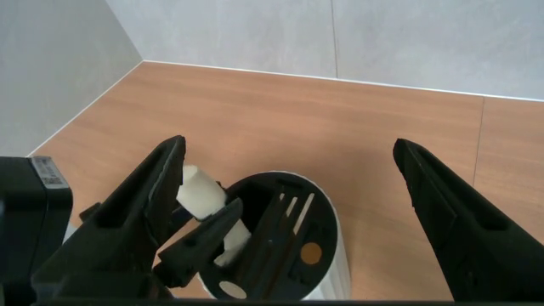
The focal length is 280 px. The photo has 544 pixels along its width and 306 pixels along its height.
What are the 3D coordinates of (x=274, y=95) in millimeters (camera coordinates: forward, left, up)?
(808, -13, 166)

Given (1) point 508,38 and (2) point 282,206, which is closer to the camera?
(2) point 282,206

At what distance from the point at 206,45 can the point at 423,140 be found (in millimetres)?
681

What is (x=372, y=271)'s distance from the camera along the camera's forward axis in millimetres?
427

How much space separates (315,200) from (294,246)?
0.054m

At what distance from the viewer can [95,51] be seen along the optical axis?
942mm

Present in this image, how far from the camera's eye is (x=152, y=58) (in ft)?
3.540

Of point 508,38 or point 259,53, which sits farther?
point 259,53

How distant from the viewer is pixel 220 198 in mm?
277

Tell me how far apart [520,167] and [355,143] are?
0.290m

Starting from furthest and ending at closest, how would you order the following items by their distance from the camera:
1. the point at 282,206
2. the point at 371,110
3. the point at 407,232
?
the point at 371,110 → the point at 407,232 → the point at 282,206

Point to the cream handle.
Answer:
[201, 191]

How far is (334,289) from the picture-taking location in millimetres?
265

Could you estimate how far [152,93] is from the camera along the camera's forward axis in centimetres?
98.9

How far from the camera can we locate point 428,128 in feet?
1.899

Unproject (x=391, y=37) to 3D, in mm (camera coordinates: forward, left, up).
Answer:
(591, -262, 246)

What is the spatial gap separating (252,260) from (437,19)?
556 mm

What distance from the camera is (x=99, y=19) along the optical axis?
0.929 m
